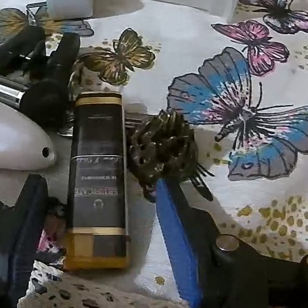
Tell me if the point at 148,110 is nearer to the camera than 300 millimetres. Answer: Yes
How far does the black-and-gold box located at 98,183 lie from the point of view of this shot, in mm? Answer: 116
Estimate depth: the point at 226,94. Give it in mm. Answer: 163
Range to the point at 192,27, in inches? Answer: 7.6
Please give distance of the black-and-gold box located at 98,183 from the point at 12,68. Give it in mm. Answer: 91
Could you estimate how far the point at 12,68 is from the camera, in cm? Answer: 15.6
